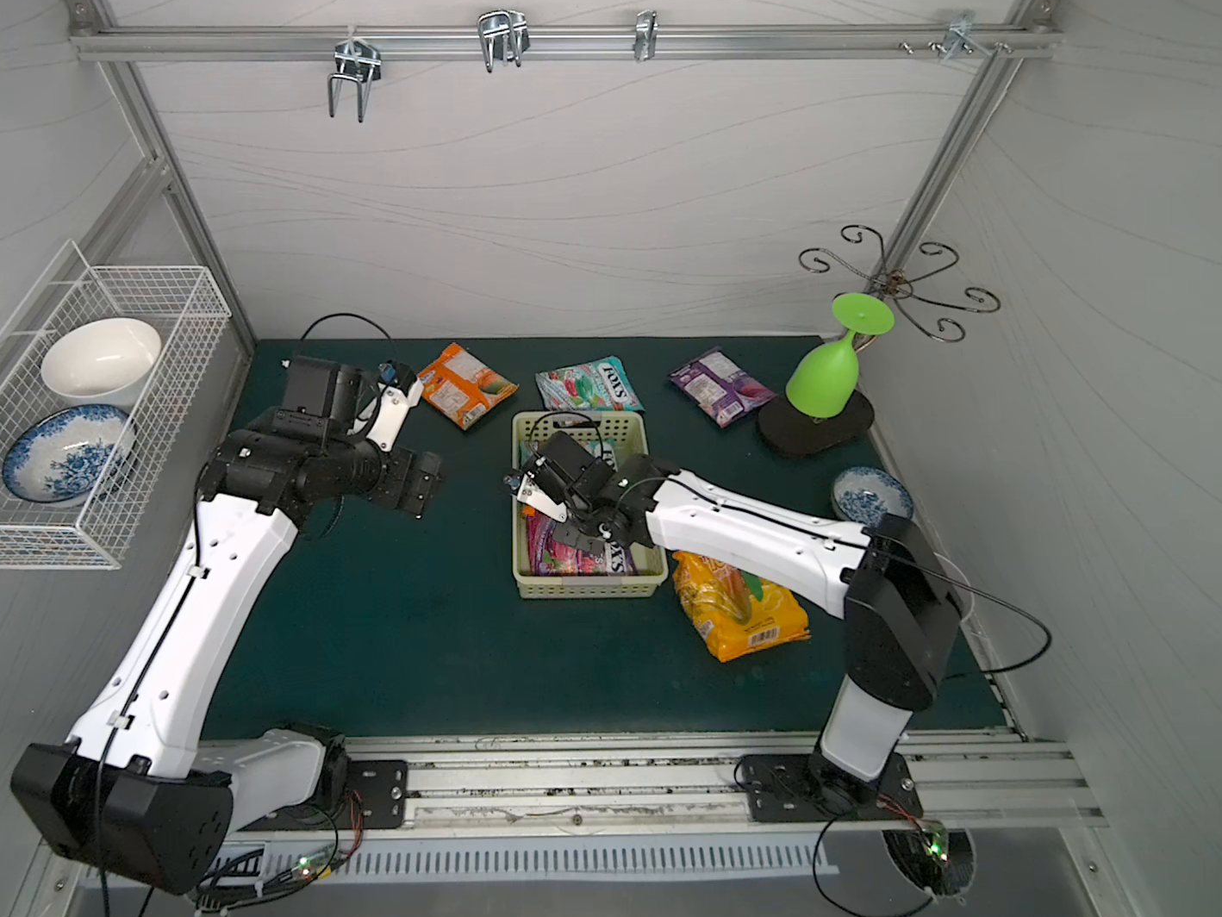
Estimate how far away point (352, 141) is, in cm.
96.2
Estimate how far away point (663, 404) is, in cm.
115.6
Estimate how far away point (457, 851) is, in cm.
71.4
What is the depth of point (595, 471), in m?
0.741
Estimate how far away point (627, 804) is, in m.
0.747
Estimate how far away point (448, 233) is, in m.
1.113
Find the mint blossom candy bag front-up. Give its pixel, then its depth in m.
(605, 383), 1.153 m
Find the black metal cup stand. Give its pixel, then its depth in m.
(886, 286), 0.880 m
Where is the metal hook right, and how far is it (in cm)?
(961, 34), 79.3 cm
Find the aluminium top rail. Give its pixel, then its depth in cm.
(86, 37), 78.0 cm
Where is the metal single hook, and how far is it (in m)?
(645, 46), 0.802 m
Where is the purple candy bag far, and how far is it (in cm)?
(721, 387), 115.0 cm
